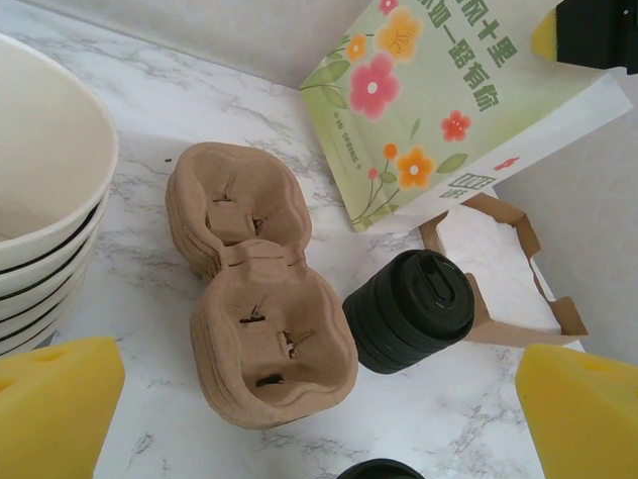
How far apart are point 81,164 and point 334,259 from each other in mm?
311

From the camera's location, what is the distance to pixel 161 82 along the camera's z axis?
0.436 metres

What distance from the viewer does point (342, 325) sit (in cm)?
29.2

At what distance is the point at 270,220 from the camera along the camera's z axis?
0.341 meters

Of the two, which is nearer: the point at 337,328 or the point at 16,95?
the point at 16,95

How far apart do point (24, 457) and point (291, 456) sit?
0.263m

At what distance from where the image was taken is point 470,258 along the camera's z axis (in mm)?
523

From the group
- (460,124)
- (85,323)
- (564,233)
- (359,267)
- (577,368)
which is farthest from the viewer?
(564,233)

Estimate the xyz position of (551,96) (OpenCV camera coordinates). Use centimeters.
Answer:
(17.6, -10.8, 29.6)

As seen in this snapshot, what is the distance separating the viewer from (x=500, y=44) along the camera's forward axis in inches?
12.91

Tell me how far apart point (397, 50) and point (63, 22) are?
351 millimetres

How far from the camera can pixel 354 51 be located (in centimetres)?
45.8

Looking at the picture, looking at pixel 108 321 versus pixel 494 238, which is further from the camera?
pixel 494 238

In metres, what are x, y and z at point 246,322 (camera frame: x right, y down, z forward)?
(-0.054, 0.063, 0.297)

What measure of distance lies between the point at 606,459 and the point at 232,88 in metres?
0.512

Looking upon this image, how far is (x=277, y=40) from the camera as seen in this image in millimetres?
530

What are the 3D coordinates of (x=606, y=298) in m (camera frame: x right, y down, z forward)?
(0.476, 0.098, 0.652)

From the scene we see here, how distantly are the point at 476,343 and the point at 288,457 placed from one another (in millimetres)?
288

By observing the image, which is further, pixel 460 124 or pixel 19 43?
pixel 460 124

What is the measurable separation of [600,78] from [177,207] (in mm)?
310

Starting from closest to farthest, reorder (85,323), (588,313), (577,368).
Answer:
(577,368), (85,323), (588,313)

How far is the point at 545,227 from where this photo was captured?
0.741 meters

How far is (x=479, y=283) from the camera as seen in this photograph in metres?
0.502
